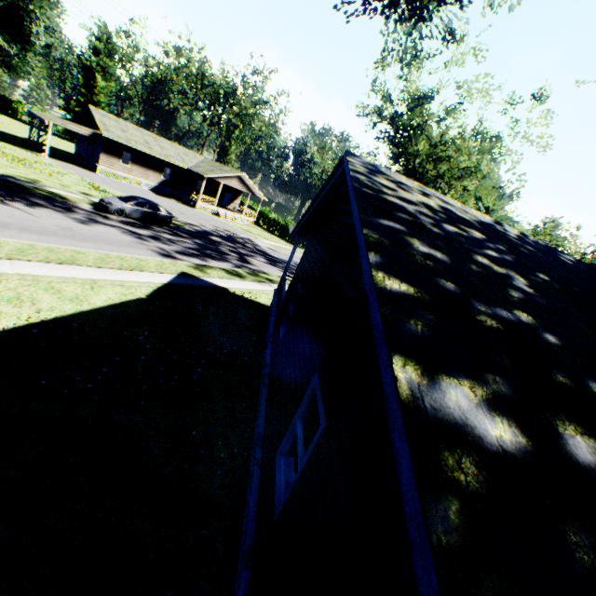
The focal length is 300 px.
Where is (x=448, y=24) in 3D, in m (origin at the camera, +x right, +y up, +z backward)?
(8.96, 16.28, -17.75)

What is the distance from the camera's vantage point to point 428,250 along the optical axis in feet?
9.04

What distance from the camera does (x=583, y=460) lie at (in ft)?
4.30

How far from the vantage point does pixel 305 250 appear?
1035 cm

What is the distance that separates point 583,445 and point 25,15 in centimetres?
6988

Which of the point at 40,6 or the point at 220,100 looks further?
the point at 220,100

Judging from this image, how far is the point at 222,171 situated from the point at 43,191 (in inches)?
944

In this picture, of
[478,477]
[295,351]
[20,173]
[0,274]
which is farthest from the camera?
[20,173]

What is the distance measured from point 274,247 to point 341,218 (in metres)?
30.1

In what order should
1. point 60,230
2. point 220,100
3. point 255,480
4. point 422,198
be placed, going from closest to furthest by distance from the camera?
point 422,198 → point 255,480 → point 60,230 → point 220,100

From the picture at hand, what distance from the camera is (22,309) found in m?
8.49

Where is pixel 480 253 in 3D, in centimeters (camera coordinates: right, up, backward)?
(207, 50, -338)

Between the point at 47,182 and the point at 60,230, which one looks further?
the point at 47,182

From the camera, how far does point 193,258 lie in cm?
1933

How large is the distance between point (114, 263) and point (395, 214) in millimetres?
14000

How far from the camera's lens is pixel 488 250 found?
12.1ft

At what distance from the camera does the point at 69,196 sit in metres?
20.7

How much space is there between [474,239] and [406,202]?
3.22 feet

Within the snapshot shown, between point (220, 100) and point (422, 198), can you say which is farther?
point (220, 100)

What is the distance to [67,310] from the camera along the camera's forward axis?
30.3 ft

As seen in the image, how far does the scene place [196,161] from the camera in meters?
43.6

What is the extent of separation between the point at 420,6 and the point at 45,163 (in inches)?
1326

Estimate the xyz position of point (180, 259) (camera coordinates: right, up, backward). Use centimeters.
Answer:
(-717, 235, -1812)
